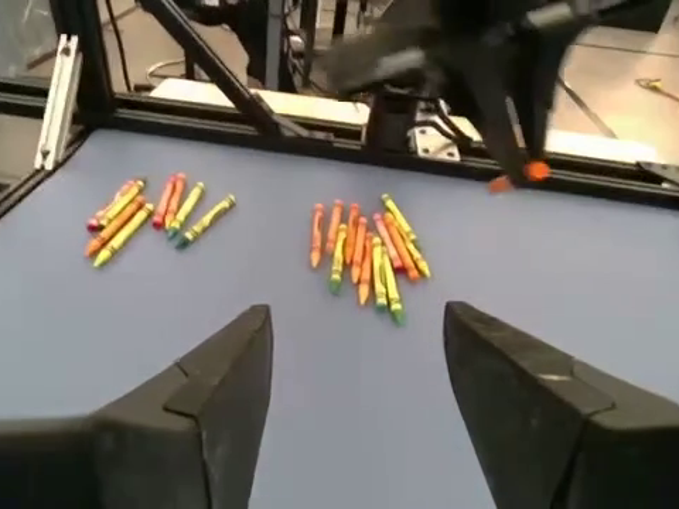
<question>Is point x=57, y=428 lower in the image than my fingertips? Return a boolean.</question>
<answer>true</answer>
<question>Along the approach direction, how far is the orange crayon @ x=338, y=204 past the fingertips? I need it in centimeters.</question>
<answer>36.7 centimeters</answer>
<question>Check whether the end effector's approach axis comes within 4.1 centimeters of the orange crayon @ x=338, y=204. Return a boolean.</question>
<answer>false</answer>
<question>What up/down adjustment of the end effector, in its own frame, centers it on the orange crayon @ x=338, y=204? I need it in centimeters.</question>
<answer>6.7 centimeters down</answer>
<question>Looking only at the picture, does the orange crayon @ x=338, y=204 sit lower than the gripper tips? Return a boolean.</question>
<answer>false</answer>
